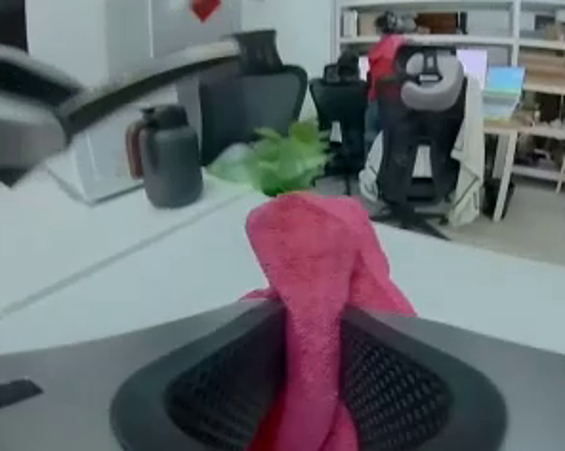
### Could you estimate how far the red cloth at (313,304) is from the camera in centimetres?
~11.5 cm

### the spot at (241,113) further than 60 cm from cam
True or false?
true

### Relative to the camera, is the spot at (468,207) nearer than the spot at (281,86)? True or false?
false

